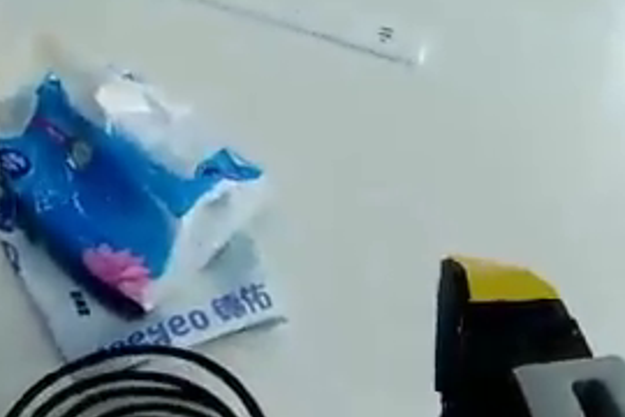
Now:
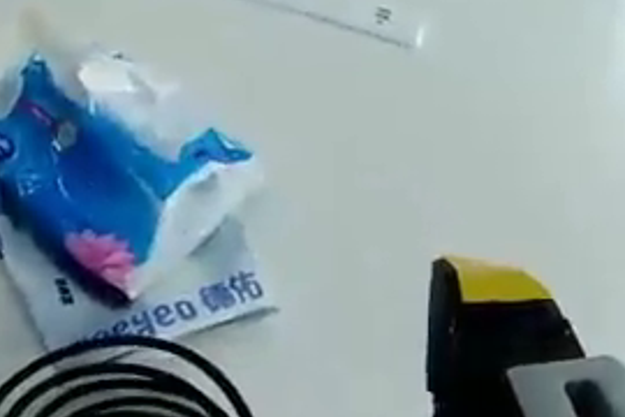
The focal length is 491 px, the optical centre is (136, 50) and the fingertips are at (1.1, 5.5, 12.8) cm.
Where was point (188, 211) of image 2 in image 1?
[203, 227]
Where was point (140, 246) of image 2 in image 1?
[155, 261]
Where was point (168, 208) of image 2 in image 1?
[184, 225]
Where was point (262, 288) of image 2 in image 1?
[272, 299]
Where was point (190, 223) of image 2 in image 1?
[205, 238]
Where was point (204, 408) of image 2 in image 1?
[220, 414]
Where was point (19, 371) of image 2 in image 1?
[39, 381]
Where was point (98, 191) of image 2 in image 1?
[114, 207]
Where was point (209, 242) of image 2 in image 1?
[220, 255]
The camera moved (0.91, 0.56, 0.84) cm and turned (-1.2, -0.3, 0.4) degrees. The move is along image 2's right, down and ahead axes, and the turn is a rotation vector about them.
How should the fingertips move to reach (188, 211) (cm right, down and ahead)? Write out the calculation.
In image 1: (203, 227)
Lens distortion: too large to triangulate
Depth by eye ≈ 21.2 cm
Right of the camera ≈ 2.4 cm
Down from the camera ≈ 7.3 cm
Offset = (right, down, depth) - fingertips = (2.4, 7.3, 21.2) - (1.1, 5.5, 12.8) = (1.3, 1.8, 8.4) cm
Between the fingers? no
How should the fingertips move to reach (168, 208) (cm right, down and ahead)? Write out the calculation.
In image 1: (184, 225)
Lens distortion: too large to triangulate
Depth by eye ≈ 20.2 cm
Right of the camera ≈ 1.4 cm
Down from the camera ≈ 6.7 cm
Offset = (right, down, depth) - fingertips = (1.4, 6.7, 20.2) - (1.1, 5.5, 12.8) = (0.3, 1.2, 7.4) cm
Between the fingers? no
